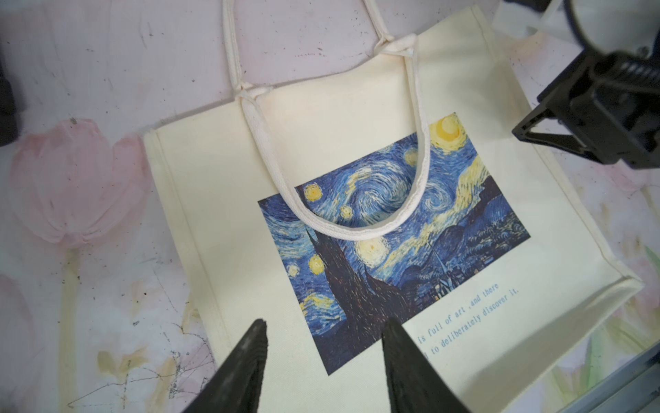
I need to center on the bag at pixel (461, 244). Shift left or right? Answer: right
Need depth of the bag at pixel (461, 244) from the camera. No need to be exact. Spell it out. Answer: two hundred forty-eight millimetres
